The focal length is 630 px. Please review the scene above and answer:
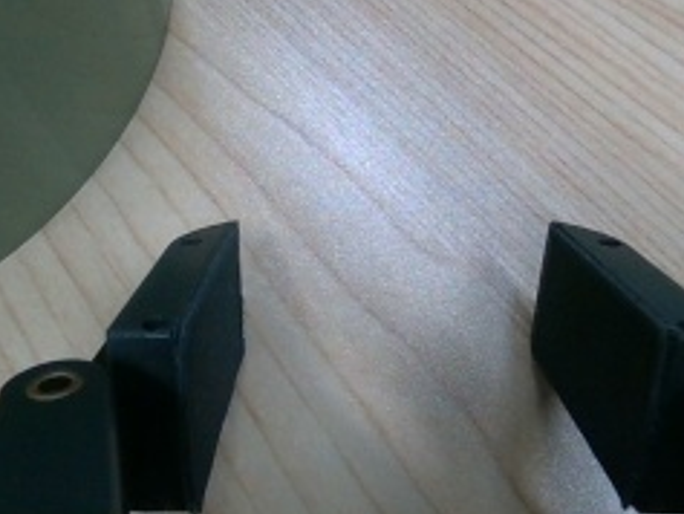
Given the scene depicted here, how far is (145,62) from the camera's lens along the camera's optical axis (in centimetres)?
12.7

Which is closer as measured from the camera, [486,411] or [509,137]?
[486,411]

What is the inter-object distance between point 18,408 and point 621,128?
0.12 metres

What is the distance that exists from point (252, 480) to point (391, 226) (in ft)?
0.17

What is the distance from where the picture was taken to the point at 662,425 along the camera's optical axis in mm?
70

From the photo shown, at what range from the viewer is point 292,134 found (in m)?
0.13

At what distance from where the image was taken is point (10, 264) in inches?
4.55

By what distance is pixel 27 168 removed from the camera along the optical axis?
0.350 feet

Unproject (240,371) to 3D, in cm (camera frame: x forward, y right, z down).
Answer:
(10.8, -1.7, 2.0)

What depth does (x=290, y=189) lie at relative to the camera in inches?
4.77

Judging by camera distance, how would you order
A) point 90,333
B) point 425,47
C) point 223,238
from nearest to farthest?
point 223,238, point 90,333, point 425,47

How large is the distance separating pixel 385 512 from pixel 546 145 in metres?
0.07

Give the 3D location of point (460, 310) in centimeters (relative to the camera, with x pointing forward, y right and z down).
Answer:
(11.1, 2.1, 0.9)

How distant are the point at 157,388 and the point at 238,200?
0.06 m

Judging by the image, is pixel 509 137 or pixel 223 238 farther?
pixel 509 137

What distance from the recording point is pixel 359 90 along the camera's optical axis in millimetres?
130

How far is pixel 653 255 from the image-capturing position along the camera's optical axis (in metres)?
0.11

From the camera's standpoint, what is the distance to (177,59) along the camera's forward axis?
13.4 cm

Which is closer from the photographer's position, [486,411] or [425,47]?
[486,411]

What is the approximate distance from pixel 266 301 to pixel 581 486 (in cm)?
6.0

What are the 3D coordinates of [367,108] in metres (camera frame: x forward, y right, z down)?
(0.128, 0.005, -0.030)

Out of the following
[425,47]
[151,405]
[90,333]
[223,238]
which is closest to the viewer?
[151,405]

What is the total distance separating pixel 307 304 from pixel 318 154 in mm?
31
